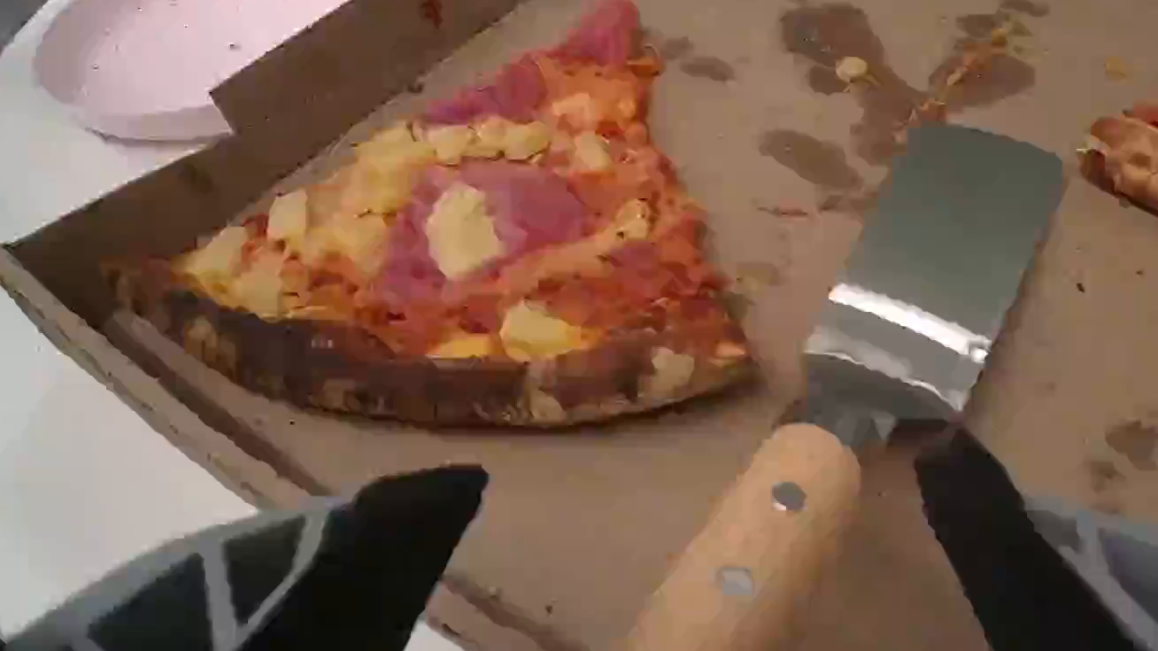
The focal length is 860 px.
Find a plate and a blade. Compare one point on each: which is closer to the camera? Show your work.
Plate: at (137, 52), depth ~ 37.1 cm
Blade: at (940, 259), depth ~ 22.3 cm
Comparison: 22.3 < 37.1
Closer: blade
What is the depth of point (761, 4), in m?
0.371
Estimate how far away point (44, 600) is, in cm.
18.8
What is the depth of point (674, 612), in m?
0.111
